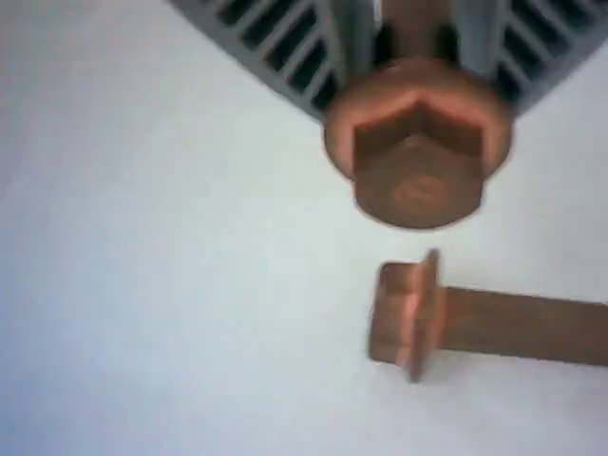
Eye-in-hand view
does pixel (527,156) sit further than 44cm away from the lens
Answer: Nope
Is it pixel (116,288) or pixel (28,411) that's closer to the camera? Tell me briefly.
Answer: Closer: pixel (116,288)
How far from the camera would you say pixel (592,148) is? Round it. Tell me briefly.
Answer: The depth is 18cm.
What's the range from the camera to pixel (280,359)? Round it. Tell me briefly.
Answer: 22cm from the camera.
